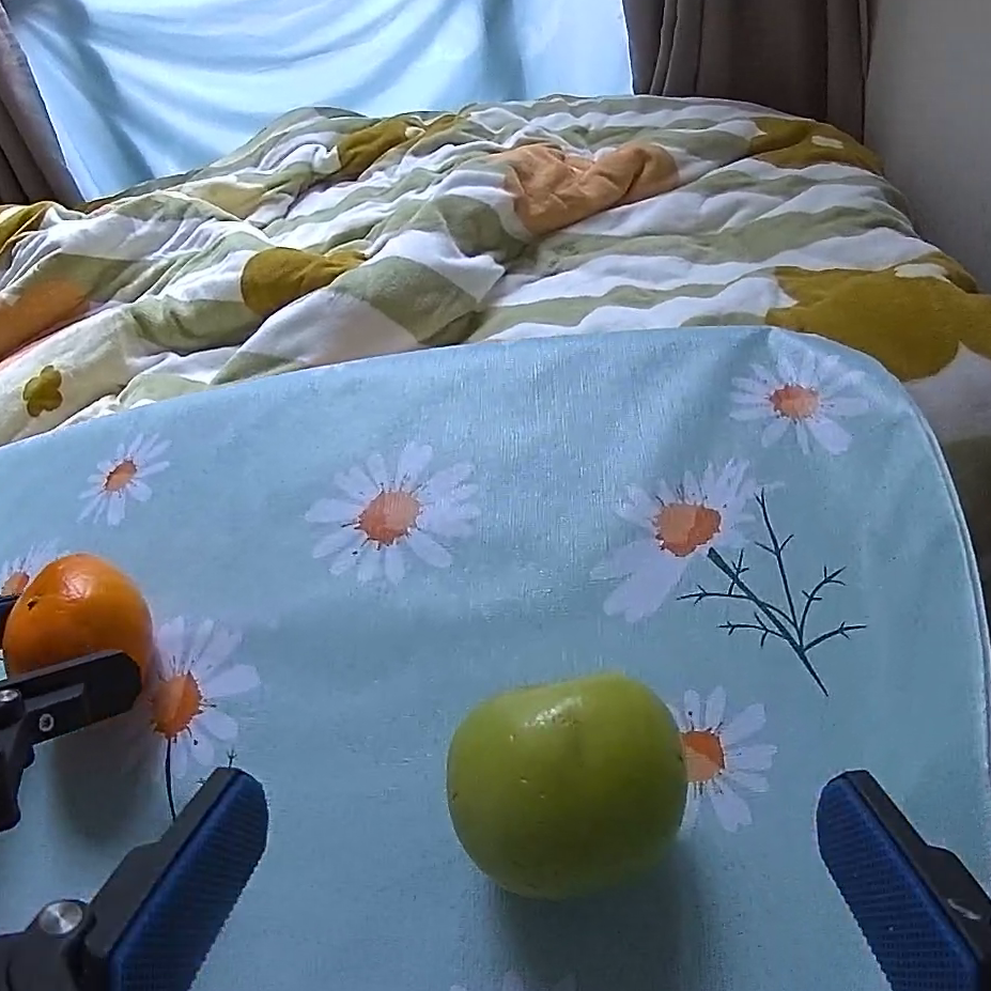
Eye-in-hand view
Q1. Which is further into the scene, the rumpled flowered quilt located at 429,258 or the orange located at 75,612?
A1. rumpled flowered quilt

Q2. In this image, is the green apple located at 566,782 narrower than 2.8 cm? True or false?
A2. false

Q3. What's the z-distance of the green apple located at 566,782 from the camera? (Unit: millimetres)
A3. 120

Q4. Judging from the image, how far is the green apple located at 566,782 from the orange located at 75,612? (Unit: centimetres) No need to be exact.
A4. 15

